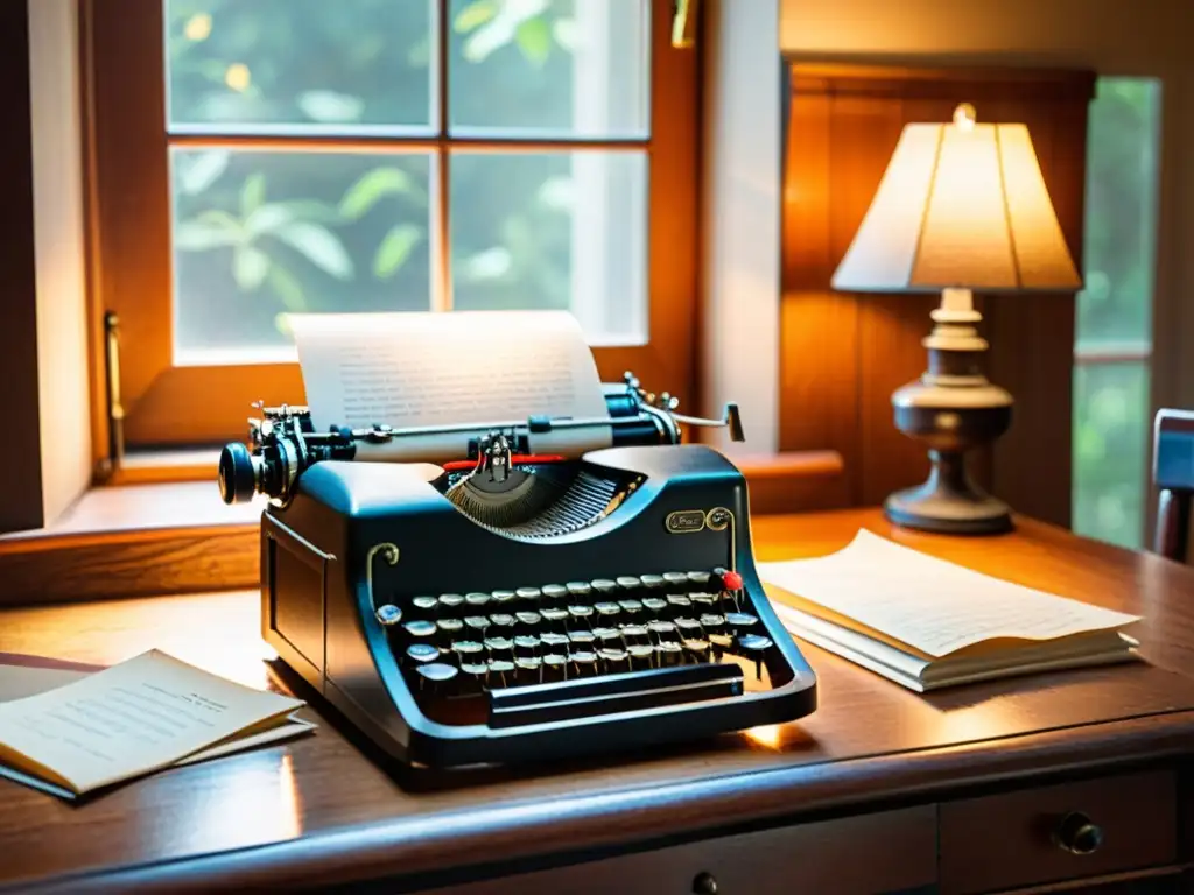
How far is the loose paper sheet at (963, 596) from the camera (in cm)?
149.2
